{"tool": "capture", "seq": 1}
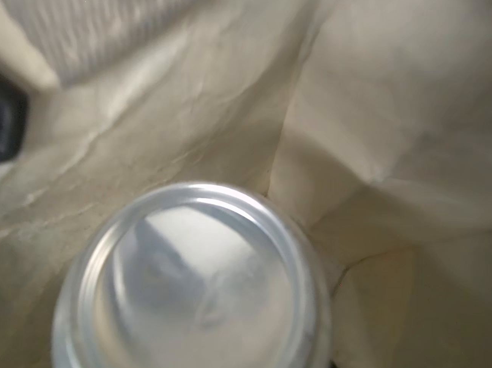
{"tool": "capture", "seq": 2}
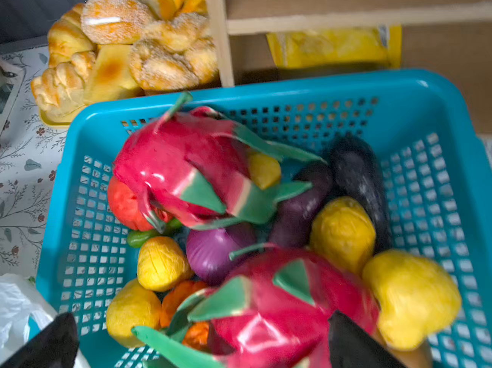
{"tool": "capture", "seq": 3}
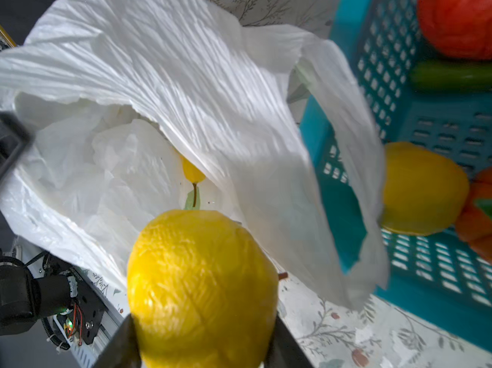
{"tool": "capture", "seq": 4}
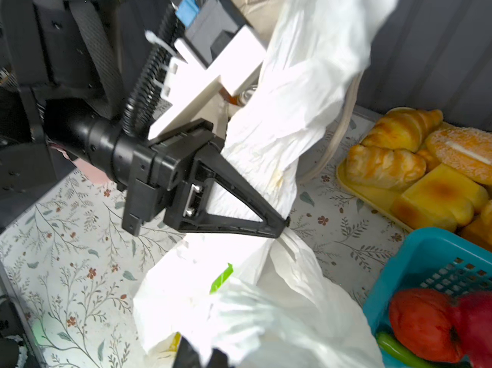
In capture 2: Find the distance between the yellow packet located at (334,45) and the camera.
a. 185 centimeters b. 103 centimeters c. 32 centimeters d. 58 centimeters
c
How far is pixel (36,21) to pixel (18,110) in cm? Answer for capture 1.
2 centimeters.
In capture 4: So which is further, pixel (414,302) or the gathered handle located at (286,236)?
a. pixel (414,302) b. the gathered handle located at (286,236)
a
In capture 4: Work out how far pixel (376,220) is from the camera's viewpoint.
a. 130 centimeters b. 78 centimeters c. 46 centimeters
c
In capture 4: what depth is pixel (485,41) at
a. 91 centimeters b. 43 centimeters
b
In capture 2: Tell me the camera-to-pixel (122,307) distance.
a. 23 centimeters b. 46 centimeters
a
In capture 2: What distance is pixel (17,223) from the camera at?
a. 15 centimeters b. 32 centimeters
b
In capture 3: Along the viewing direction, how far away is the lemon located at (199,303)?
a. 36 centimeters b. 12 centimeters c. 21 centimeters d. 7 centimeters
d
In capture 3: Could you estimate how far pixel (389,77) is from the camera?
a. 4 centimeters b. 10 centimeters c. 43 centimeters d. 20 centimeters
d
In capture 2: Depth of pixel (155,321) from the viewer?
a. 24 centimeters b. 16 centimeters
a
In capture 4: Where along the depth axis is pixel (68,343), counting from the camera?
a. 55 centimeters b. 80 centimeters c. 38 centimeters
c
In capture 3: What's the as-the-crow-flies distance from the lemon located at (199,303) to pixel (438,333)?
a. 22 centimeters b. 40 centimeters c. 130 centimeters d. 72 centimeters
a
